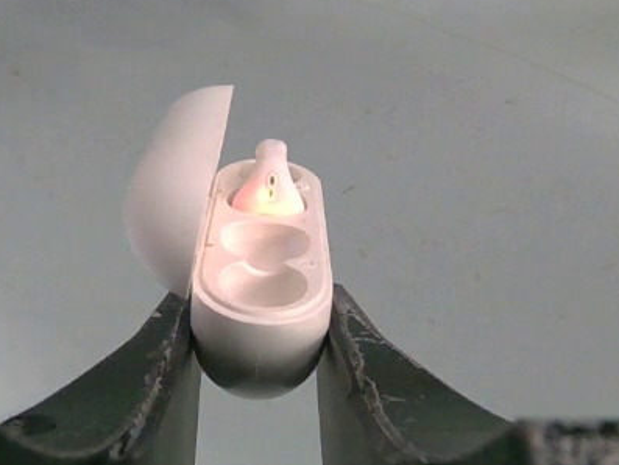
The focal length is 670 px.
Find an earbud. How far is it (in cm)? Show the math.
Position in the image: (265, 197)
Edges: (235, 192), (290, 174)
Span in pixels = √((290 − 235)² + (192 − 174)²) = 58 px
Real span ≈ 1.2 cm
Depth = focal length × real span ÷ span in pixels = 670 × 1.2 ÷ 58 = 13.9 cm
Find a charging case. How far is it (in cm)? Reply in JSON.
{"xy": [228, 256], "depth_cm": 12.0}
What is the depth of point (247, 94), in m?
0.398
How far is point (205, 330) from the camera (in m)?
0.112
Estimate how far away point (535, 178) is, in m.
0.375
